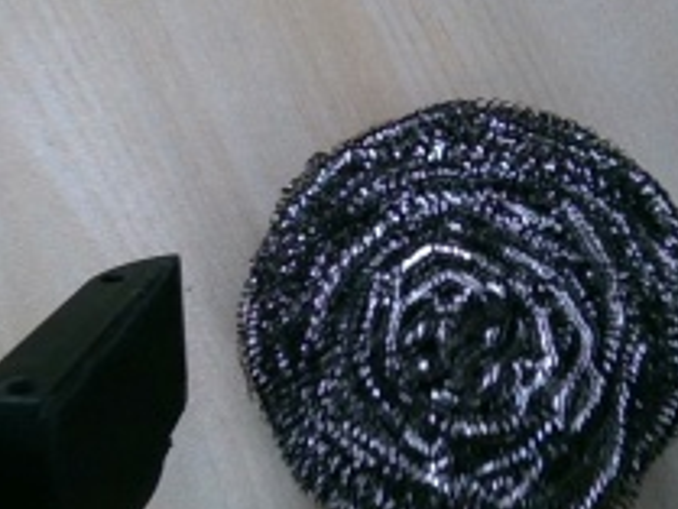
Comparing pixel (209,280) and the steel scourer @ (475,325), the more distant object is pixel (209,280).
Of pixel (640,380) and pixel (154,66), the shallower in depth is pixel (640,380).
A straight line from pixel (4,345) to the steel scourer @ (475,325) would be nine centimetres long.
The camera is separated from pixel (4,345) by thirteen centimetres.
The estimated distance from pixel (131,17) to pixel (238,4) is two centimetres.
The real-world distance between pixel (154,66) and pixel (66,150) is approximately two centimetres.
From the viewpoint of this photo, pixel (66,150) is thirteen centimetres away.
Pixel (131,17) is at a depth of thirteen centimetres.
